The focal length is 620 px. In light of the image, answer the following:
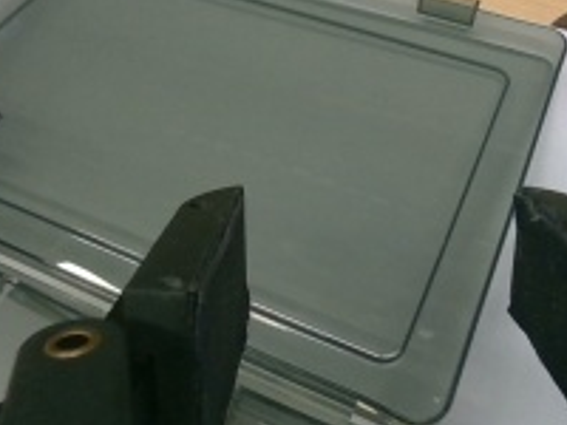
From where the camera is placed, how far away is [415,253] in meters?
0.168

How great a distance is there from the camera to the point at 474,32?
0.201m

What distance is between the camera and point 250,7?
222 millimetres

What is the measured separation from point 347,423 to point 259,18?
14.8 cm

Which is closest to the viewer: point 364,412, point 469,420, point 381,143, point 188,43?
point 364,412

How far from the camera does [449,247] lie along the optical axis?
0.166m

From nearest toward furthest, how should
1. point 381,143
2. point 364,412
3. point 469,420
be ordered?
point 364,412
point 469,420
point 381,143

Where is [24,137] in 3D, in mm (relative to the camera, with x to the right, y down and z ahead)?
(-81, -24, 201)

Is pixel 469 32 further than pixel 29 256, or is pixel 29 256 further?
pixel 469 32

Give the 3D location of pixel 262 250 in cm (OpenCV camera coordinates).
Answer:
(-0.6, 1.1, 17.7)

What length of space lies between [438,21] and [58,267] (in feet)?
0.472

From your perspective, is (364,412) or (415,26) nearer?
(364,412)

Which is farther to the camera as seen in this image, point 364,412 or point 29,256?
point 29,256

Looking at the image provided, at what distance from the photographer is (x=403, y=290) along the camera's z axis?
0.163m

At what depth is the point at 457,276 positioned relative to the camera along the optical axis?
0.157m

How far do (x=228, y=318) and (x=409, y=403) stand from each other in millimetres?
68

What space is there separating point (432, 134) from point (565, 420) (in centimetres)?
8.8

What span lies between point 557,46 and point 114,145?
0.147 m

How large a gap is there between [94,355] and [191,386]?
0.011m

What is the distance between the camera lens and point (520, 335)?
0.535 ft

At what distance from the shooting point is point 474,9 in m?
0.201

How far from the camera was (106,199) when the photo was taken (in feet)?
0.623

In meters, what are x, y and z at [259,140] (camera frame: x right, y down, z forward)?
(-0.007, -0.023, 0.196)
